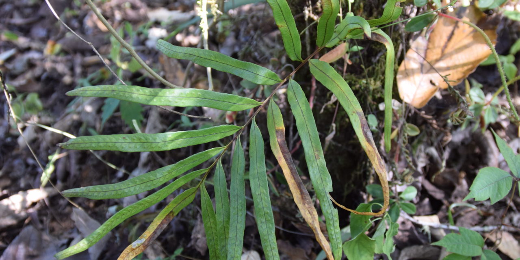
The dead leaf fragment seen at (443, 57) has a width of 40 mm.
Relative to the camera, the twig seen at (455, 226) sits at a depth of 275 mm.
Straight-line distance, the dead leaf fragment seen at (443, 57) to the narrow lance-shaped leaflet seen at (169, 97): 187 mm.
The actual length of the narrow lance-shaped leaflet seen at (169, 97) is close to 99 mm.
